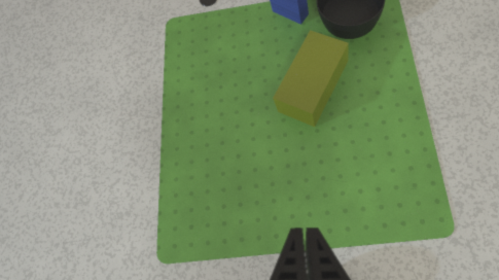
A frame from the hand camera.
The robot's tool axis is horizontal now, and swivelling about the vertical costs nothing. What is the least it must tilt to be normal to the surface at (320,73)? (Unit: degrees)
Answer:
90°.
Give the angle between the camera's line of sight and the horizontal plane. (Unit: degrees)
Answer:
66°.
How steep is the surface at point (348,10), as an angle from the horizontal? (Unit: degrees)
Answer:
0°.
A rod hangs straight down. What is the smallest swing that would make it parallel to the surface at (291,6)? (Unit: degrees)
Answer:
0°.
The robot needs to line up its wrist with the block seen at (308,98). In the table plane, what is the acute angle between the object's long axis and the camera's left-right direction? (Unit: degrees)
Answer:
61°.
